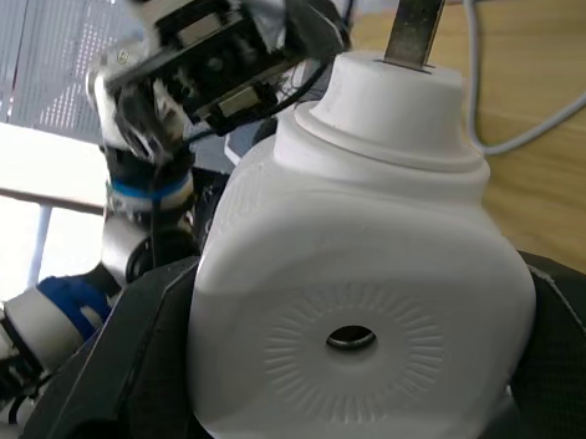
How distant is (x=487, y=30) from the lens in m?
0.448

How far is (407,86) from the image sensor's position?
0.071 metres

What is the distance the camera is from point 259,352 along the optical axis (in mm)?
82

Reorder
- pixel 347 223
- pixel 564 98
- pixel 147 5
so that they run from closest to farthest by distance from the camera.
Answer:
1. pixel 347 223
2. pixel 147 5
3. pixel 564 98

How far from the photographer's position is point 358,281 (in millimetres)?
76

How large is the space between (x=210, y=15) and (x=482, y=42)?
0.327 m

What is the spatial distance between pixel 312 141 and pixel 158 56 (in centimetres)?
16.9

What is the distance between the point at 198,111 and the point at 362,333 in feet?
0.563

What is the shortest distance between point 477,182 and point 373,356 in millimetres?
35

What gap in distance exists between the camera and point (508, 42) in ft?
1.375

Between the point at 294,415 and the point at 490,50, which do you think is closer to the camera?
the point at 294,415

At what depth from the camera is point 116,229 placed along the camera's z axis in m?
0.364

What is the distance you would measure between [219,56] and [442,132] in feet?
0.560

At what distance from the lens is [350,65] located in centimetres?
7.5

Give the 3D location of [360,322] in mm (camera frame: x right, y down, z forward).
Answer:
(11, 17, 80)

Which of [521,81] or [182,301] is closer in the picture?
[182,301]

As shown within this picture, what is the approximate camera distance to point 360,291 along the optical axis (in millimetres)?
77

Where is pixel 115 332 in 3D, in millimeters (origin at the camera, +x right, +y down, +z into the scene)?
(-26, 16, 70)

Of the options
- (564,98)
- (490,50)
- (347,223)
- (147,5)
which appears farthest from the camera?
(490,50)

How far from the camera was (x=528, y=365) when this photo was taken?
8.4 cm

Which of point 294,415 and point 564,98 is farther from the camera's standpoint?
point 564,98

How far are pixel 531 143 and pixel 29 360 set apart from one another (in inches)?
15.97

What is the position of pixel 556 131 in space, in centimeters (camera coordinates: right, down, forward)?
(19.7, -6.6, 35.3)
